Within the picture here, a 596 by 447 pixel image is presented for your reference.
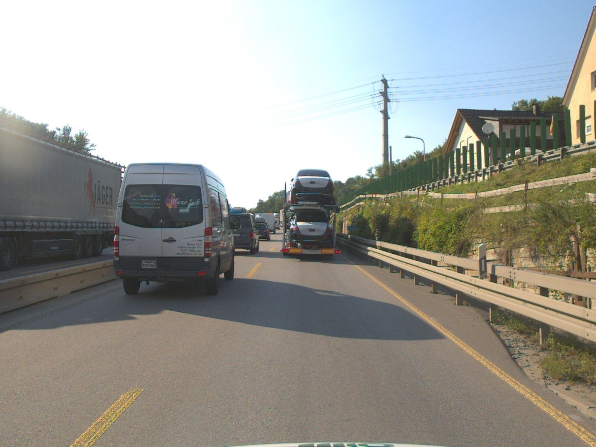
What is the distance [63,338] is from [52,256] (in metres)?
14.6

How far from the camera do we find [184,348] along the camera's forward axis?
7410mm

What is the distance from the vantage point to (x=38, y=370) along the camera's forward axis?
6.32 meters

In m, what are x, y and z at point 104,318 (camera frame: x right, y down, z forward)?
(-3.07, 1.44, 9.65)

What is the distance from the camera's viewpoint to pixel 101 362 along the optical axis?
658cm

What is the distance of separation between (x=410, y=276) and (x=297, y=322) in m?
9.37

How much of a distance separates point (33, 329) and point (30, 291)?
2.51m

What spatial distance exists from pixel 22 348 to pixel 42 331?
1184 millimetres

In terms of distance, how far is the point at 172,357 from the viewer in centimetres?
688

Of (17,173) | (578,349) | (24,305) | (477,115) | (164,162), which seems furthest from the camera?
(477,115)

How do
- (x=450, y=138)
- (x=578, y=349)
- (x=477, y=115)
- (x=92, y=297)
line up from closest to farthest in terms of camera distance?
1. (x=578, y=349)
2. (x=92, y=297)
3. (x=477, y=115)
4. (x=450, y=138)

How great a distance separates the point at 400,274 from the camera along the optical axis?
747 inches

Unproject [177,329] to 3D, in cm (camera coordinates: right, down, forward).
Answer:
(-174, 146, 875)

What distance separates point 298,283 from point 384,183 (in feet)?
78.4

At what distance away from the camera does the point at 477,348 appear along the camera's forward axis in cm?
761

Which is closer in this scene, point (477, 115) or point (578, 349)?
point (578, 349)

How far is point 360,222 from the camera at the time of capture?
36.9m

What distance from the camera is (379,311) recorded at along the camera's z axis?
10.9 m

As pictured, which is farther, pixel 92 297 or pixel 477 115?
pixel 477 115

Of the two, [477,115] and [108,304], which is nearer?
[108,304]

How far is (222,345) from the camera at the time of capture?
302 inches

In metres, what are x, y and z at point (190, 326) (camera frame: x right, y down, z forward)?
(-1.60, 1.47, 9.04)

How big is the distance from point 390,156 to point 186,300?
64.4 meters
